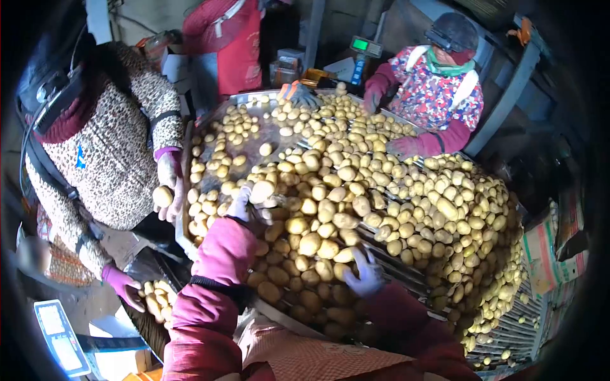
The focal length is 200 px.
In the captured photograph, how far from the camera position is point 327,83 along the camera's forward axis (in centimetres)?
137.6

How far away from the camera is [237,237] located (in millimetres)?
317

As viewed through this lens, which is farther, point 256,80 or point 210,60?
point 256,80

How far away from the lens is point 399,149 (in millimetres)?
682

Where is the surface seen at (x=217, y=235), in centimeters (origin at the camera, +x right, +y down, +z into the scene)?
(-14.0, 8.3, 30.9)

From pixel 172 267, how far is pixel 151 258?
0.105 metres

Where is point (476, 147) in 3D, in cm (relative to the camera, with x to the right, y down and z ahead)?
(110.7, -25.0, 82.2)

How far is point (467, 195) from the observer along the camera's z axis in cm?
48.0

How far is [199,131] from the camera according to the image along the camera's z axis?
70.9 cm

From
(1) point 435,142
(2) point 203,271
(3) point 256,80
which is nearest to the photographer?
(2) point 203,271

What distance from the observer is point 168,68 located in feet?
4.517

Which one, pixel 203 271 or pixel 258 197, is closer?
pixel 203 271

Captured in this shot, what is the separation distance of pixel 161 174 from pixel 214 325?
0.344 m

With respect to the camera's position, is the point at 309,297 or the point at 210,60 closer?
the point at 309,297

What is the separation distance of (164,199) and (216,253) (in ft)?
0.641

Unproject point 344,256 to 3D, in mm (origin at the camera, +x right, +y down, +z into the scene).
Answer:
(114, 172, 457)

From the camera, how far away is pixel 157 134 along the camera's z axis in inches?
14.99

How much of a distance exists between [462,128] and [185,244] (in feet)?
3.525

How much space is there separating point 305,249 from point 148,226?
728 millimetres

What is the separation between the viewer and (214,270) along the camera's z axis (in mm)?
277

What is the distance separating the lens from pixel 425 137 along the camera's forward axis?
0.671m

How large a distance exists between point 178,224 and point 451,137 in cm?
103.2

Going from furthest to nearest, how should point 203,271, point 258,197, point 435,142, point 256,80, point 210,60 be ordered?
1. point 256,80
2. point 210,60
3. point 435,142
4. point 258,197
5. point 203,271
